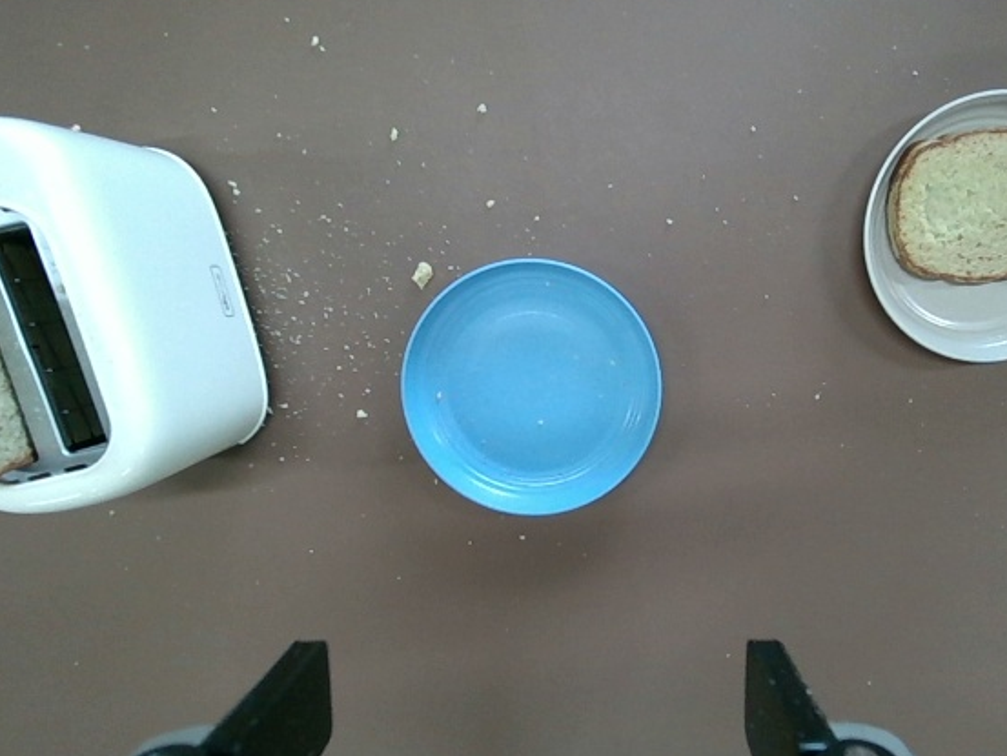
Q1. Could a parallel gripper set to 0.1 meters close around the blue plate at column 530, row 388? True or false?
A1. false

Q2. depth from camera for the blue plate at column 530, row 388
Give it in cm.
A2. It's about 55.7 centimeters away.

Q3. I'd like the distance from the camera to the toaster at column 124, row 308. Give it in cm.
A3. Maybe 40.4 centimeters.

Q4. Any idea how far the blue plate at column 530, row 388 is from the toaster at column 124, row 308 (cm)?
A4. They're about 27.5 centimeters apart.

